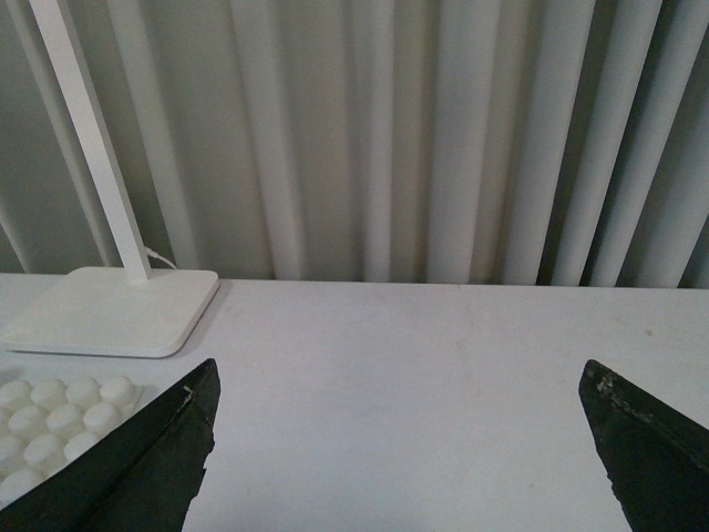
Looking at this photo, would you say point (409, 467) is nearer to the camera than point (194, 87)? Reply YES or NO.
YES
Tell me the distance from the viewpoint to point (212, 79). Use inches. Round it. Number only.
21
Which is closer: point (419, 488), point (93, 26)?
point (419, 488)
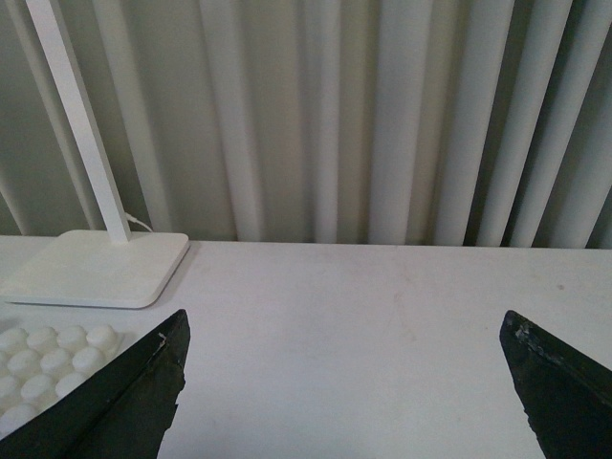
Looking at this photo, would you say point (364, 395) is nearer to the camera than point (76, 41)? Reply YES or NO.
YES
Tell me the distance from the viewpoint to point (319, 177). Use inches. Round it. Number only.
23
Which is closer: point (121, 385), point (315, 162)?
point (121, 385)
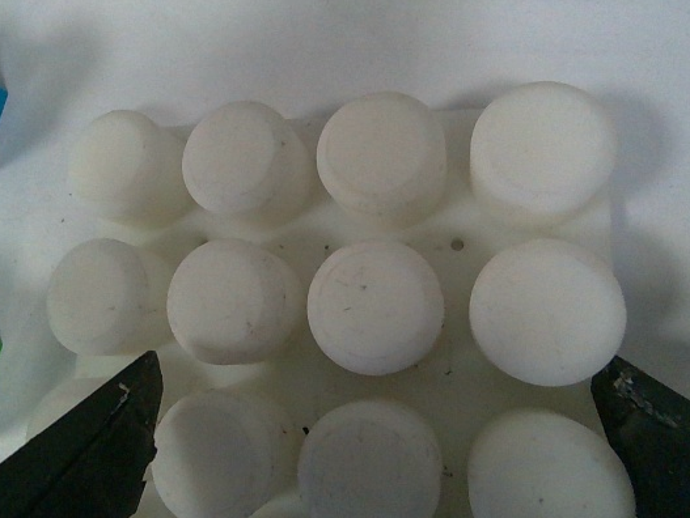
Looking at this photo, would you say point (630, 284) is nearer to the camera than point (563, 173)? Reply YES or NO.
NO
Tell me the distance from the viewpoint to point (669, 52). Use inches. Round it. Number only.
5
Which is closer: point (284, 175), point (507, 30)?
point (284, 175)
